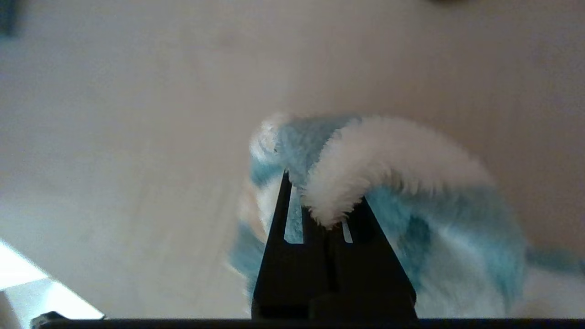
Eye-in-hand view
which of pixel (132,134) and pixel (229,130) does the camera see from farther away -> Pixel (132,134).
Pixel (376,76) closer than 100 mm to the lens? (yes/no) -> No.
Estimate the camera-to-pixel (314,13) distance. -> About 262 mm.
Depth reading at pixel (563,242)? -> About 181 mm.
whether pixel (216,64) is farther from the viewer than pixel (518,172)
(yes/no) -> Yes.
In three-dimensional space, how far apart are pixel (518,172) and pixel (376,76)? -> About 121 mm.
